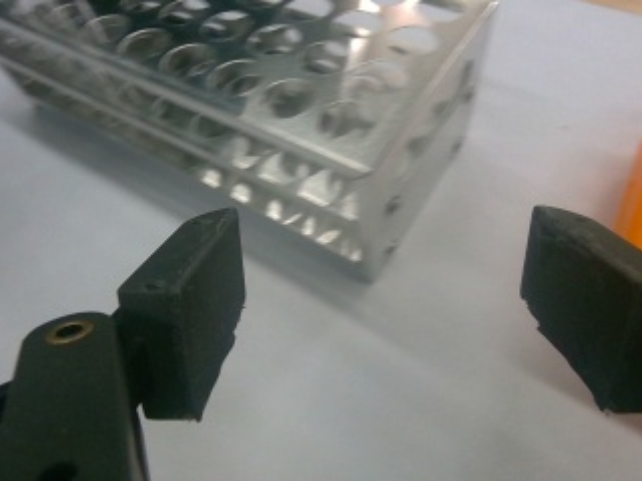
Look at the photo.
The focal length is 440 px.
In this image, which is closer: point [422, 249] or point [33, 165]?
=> Point [422, 249].
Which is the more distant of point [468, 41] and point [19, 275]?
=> Point [19, 275].
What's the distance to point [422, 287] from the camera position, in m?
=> 0.185 metres.
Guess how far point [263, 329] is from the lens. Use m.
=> 0.184 metres.
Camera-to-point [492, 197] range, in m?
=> 0.206 metres.
